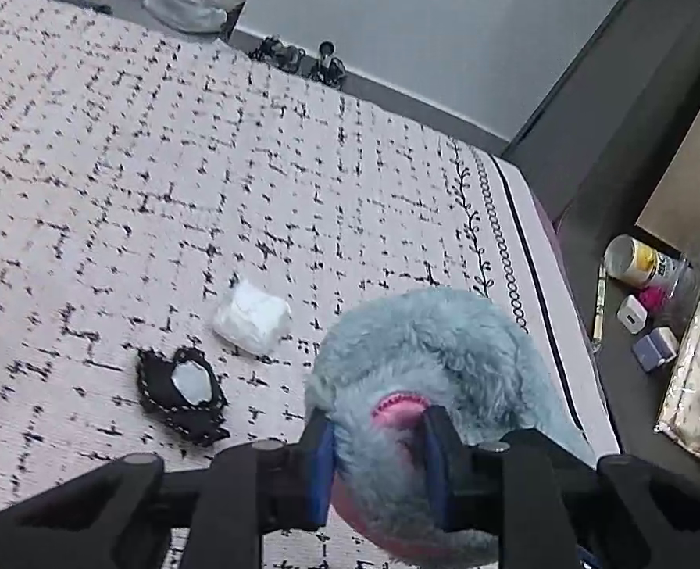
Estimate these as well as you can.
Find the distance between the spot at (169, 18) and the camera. 56.7in.
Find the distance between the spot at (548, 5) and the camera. 55.6in.
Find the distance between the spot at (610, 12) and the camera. 55.5in.
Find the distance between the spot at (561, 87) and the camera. 61.8in.
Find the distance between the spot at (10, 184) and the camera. 14.8in.
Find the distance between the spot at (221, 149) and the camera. 19.9in.
